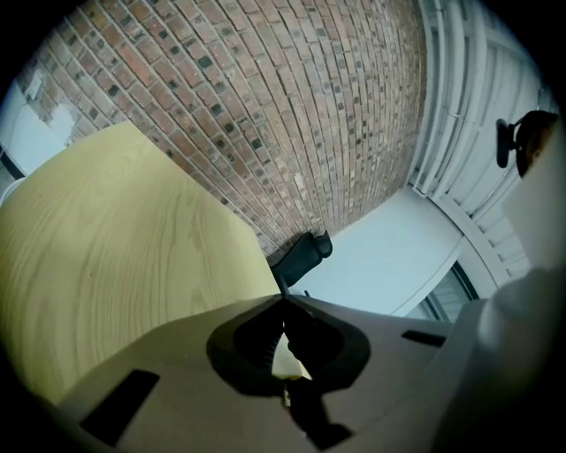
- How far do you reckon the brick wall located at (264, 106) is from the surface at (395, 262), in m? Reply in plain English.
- Measured point to point, the brick wall located at (264, 106) and the surface at (395, 262) are 1.78 meters apart.
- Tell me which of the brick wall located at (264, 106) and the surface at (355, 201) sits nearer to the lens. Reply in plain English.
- Comparing the brick wall located at (264, 106) and the surface at (355, 201), the smaller distance from the camera belongs to the brick wall located at (264, 106).
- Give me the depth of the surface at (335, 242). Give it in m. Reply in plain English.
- The picture puts the surface at (335, 242) at a depth of 1.59 meters.
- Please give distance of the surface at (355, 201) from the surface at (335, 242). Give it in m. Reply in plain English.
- The distance separating the surface at (355, 201) and the surface at (335, 242) is roughly 0.58 meters.
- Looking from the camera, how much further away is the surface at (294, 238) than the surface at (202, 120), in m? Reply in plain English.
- The difference in camera distance, the surface at (294, 238) minus the surface at (202, 120), is 0.87 meters.
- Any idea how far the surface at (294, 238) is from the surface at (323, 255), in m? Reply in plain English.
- Going straight from the surface at (294, 238) to the surface at (323, 255) covers 0.40 meters.
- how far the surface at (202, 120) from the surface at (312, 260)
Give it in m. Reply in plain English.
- distance from the surface at (202, 120) to the surface at (312, 260) is roughly 1.38 meters
